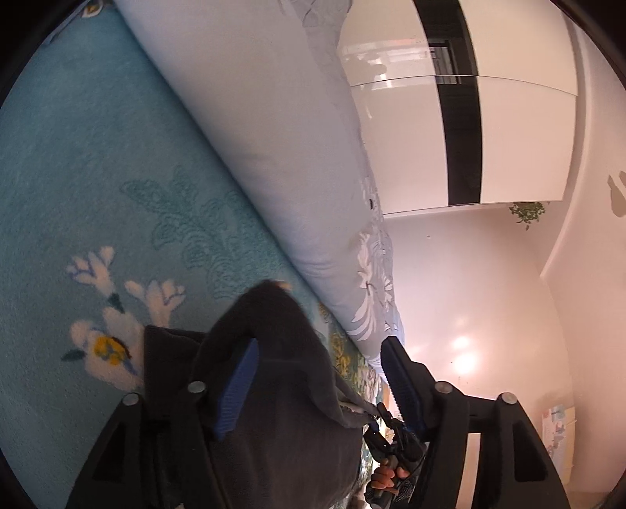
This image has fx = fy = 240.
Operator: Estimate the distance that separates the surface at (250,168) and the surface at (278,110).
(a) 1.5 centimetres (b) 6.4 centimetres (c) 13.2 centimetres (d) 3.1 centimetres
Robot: b
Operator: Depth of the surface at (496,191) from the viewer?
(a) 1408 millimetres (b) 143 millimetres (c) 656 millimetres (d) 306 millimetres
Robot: a
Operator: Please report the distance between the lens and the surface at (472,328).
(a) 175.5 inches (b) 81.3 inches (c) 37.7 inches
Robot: b
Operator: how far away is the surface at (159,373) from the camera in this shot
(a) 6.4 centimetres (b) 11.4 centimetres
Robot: b
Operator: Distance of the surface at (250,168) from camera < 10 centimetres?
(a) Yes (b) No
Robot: b
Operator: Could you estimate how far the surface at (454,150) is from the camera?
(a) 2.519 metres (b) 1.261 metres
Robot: b
